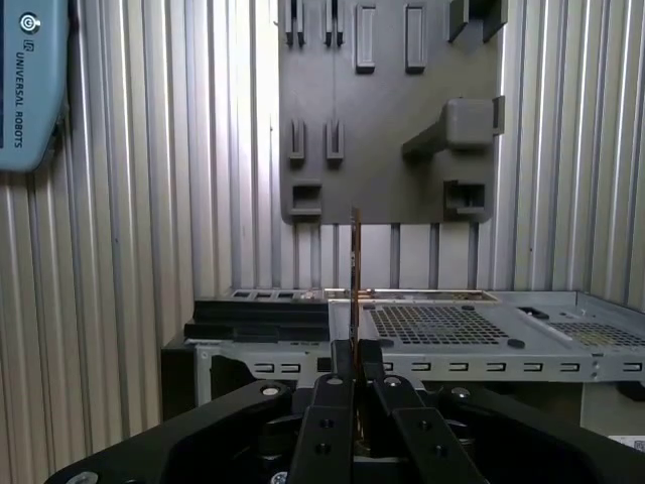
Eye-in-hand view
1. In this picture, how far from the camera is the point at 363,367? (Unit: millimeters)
138 mm from the camera.
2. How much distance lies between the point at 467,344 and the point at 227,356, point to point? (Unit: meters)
That's roughly 0.146 m.
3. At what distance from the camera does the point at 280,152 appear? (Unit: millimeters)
Roughly 379 mm.
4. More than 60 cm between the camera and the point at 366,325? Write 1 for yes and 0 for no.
0
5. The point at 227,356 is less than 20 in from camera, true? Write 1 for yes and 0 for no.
1
